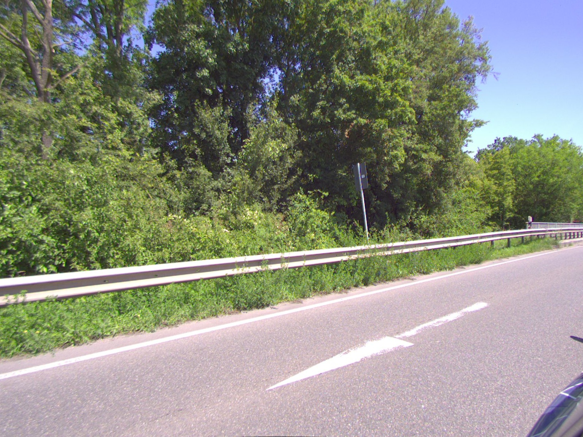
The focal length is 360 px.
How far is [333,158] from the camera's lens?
13223 millimetres

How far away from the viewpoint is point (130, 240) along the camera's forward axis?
6.90 meters

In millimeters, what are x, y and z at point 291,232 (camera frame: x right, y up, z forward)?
(-16, -376, 10450)

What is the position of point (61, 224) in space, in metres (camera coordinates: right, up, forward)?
(-3.84, -0.09, 5.91)

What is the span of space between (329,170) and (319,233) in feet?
9.64

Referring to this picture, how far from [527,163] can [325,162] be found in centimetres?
5646

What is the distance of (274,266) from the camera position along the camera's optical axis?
6.55m

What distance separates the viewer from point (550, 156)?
54065 millimetres

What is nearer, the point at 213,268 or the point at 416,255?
the point at 213,268

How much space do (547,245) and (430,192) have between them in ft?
20.8

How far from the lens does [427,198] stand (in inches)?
668

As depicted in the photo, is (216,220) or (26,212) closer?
(26,212)

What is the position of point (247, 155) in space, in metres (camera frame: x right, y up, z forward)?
(-1.56, 2.16, 12.78)

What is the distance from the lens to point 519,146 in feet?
213

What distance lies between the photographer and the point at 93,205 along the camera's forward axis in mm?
6551

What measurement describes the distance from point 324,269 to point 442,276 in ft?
12.3

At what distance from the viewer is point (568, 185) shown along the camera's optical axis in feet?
181

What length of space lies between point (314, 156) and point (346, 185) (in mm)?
1553

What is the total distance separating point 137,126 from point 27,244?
5375 mm

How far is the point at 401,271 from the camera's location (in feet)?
29.0

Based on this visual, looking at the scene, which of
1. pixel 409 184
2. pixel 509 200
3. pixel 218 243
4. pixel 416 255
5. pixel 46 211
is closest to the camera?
pixel 46 211

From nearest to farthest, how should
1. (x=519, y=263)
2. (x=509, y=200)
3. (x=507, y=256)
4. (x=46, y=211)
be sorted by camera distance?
(x=46, y=211)
(x=519, y=263)
(x=507, y=256)
(x=509, y=200)
